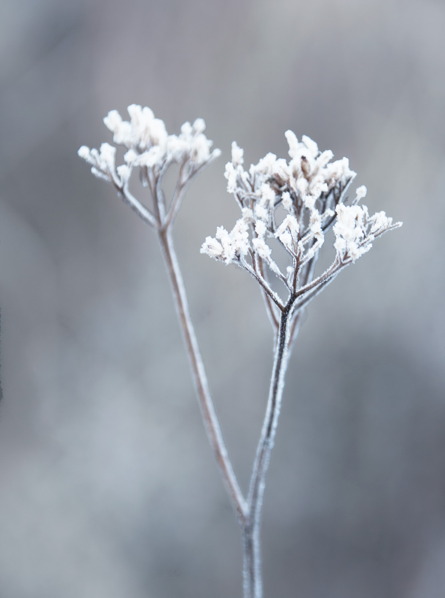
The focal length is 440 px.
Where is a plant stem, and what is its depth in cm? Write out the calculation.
Position in the image: (201, 376)
Edge pixels: (160, 230), (242, 526)
Size in the image = √((242 - 160)² + (526 - 230)²) = 307 px
Actual size ≈ 4.6 cm
Distance = focal length · actual size / size in the image = 440 · 4.6 / 307 = 6.6 cm
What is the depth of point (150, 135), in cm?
6.2
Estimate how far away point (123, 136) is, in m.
0.06
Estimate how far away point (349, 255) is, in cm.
5.5
